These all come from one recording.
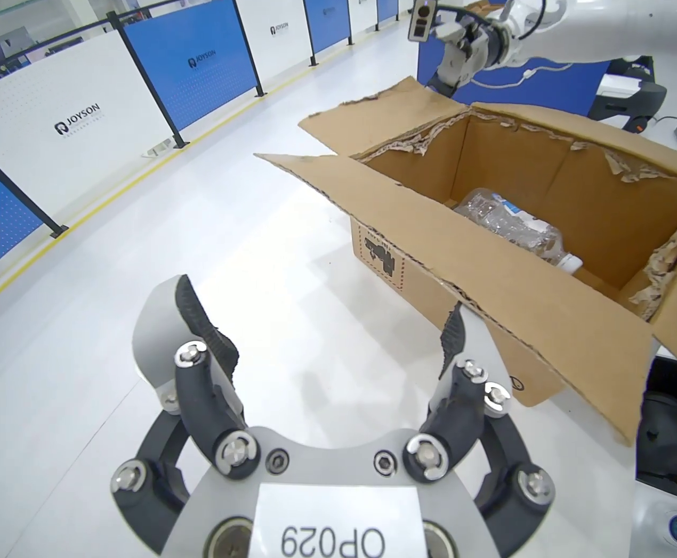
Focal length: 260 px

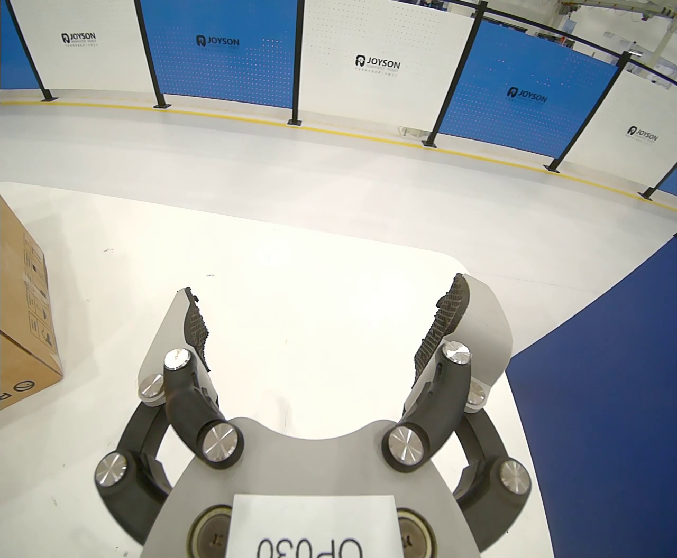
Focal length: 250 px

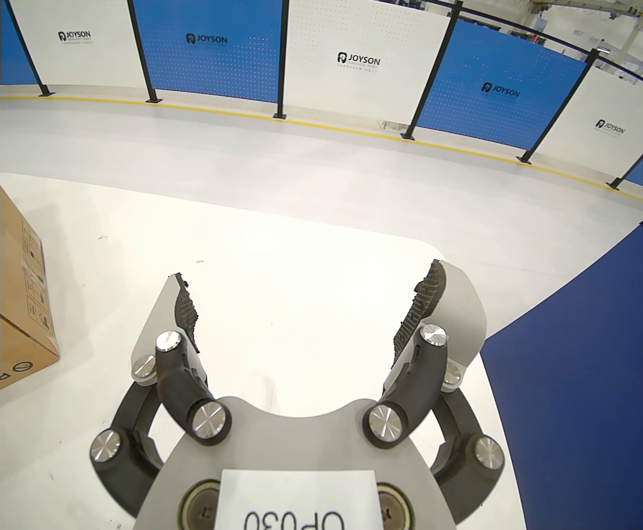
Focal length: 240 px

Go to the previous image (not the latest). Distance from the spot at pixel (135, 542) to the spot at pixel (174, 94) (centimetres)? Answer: 326.2 cm
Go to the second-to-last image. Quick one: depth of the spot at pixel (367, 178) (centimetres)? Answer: 189.8 cm
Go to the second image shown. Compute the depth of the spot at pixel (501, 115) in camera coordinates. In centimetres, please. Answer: 221.9 cm
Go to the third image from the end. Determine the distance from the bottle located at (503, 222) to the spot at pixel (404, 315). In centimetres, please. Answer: 19.6 cm
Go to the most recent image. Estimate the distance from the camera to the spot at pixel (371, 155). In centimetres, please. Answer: 209.9 cm
